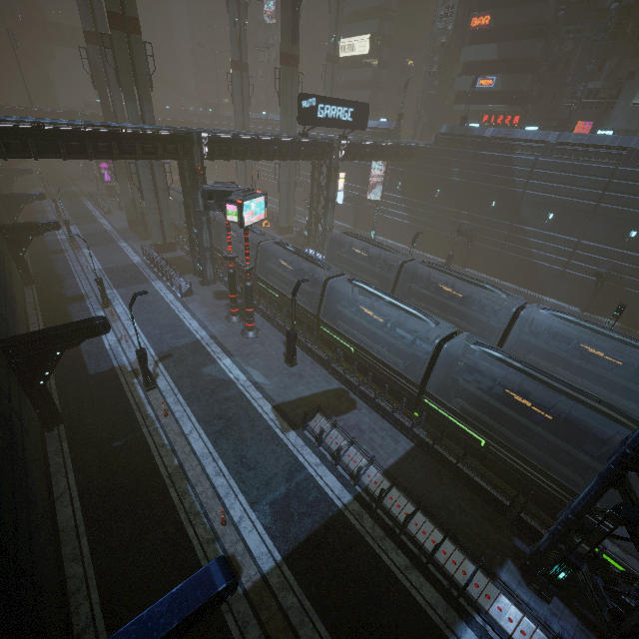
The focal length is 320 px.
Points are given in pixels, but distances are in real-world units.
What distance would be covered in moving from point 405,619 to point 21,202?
45379 millimetres

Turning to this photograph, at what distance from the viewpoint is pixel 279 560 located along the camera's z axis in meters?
11.1

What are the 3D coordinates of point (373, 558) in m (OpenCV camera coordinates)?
(1.94, 8.52, 11.38)

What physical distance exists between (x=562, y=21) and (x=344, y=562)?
5186 cm

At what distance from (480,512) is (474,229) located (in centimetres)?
2931

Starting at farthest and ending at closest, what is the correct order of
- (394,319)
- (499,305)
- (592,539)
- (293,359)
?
(499,305) > (293,359) > (394,319) > (592,539)

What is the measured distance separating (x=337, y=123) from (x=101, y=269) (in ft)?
82.5

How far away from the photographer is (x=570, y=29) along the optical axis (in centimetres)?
3312

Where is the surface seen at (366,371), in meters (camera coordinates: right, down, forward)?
(2.88, 3.18, 19.38)

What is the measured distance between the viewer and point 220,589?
21.0 feet

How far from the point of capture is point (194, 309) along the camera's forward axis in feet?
82.3

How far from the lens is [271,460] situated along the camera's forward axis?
14367 millimetres

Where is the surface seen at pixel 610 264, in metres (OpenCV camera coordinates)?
(24.23, -4.61, 26.59)

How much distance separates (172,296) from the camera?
26609 millimetres

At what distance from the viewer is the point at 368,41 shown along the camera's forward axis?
1984 inches

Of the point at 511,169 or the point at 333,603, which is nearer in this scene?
the point at 333,603

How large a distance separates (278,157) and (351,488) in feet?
84.2

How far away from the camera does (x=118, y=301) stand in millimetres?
25281

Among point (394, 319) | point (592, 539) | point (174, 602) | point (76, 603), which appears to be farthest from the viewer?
point (394, 319)

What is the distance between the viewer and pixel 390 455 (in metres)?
15.0

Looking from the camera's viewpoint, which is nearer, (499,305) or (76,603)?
(76,603)

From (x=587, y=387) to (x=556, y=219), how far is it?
1896 centimetres
